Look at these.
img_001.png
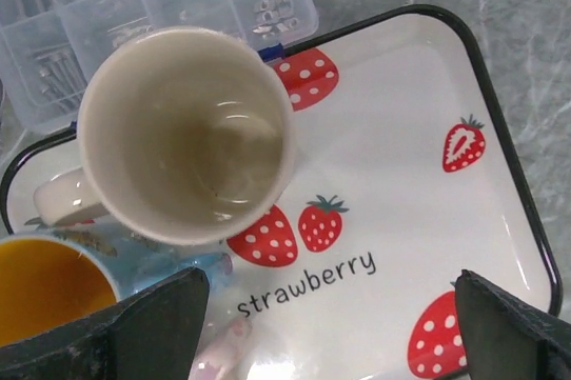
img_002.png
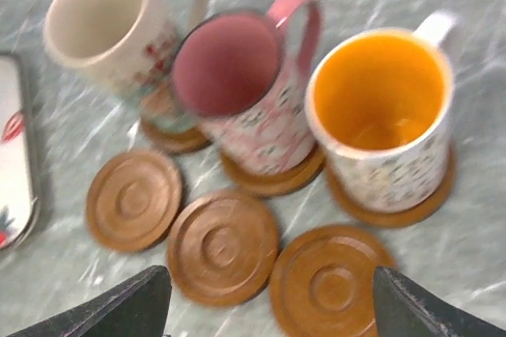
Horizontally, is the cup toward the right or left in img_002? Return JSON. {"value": "right"}
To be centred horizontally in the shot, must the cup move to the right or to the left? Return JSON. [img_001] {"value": "right"}
